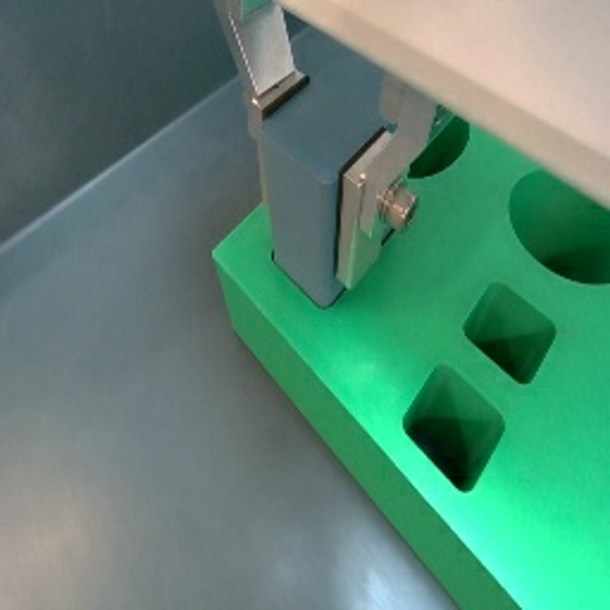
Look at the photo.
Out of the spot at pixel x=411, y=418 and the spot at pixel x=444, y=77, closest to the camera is the spot at pixel x=444, y=77.
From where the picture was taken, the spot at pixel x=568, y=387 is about 12.6cm away.
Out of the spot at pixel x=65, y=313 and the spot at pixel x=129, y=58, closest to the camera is the spot at pixel x=65, y=313.
